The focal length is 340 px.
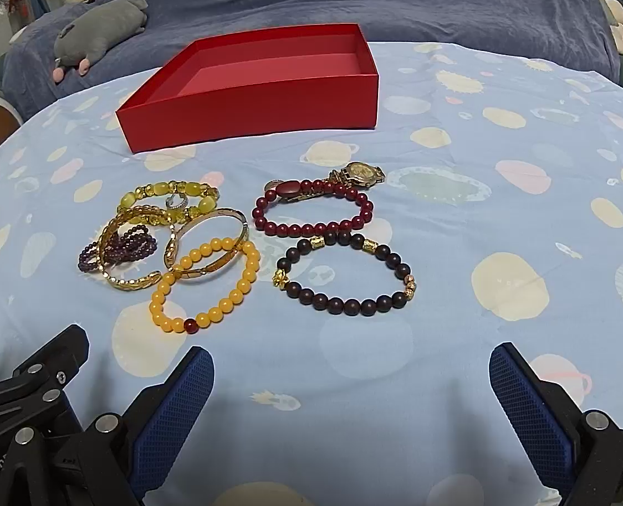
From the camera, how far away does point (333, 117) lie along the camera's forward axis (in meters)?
0.275

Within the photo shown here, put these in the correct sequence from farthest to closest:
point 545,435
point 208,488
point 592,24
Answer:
point 592,24
point 208,488
point 545,435

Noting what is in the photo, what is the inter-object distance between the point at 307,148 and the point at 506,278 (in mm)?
178

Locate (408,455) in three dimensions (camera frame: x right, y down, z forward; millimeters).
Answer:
(37, 83, 118)

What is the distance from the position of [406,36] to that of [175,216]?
87.6 centimetres

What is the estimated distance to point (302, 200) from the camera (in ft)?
0.745

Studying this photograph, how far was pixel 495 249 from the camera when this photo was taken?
0.183 m

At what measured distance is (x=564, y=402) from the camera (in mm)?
66

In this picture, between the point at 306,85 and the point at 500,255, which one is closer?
the point at 500,255

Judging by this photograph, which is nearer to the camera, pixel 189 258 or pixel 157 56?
pixel 189 258

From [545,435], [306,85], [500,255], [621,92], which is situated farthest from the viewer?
[621,92]

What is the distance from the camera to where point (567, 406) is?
0.209 feet

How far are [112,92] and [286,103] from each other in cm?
41.9

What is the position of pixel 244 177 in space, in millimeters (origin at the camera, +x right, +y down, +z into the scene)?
(-50, -55, 248)

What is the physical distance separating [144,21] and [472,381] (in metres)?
1.604

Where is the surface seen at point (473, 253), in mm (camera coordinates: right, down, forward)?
(93, 0, 182)

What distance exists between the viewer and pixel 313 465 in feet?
0.395

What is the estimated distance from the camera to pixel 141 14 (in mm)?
1020

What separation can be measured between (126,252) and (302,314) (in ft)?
0.430

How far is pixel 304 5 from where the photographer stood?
93.1cm

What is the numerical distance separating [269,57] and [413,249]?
398 mm

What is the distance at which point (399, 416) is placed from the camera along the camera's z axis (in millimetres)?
130

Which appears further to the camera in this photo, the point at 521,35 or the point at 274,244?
the point at 521,35
